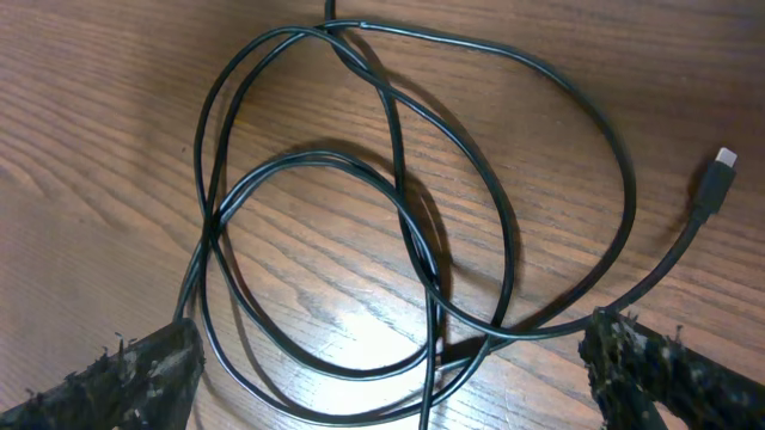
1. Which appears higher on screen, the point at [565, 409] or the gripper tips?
the gripper tips
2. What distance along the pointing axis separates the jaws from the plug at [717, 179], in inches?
3.2 in
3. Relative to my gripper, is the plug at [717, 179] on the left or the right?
right
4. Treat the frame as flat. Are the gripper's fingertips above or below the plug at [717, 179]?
below
